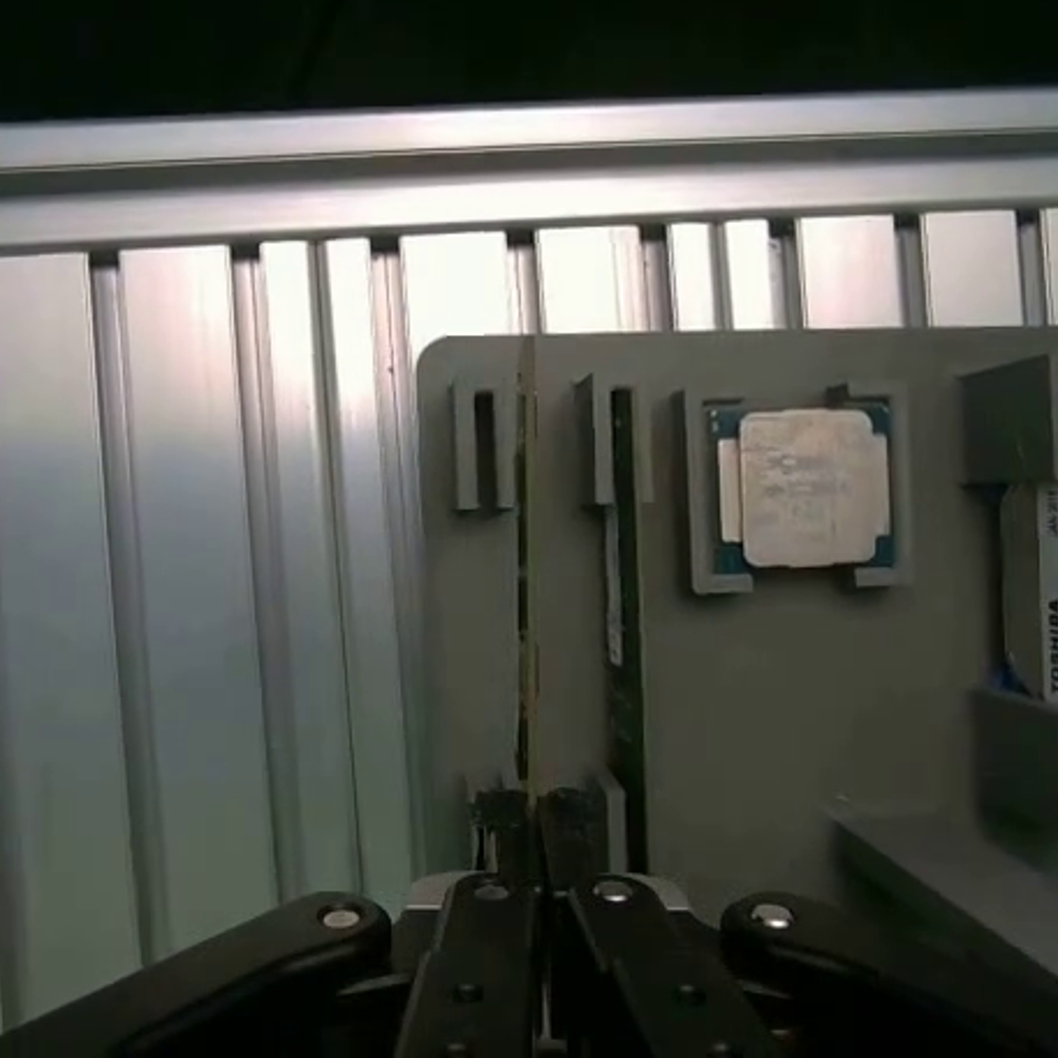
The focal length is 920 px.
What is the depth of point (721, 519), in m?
0.250
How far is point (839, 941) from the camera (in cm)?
9.4
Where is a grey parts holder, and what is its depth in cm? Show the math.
Pixel: (799, 698)
Edge pixels: (428, 620), (995, 616)
Size in pixels = √((995 - 428)² + (620 - 616)²) = 567 px
Physical size ≈ 16.8 cm
Distance from the camera = focal length × physical size / size in pixels = 920 × 16.8 / 567 = 27.3 cm
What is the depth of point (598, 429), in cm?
23.8
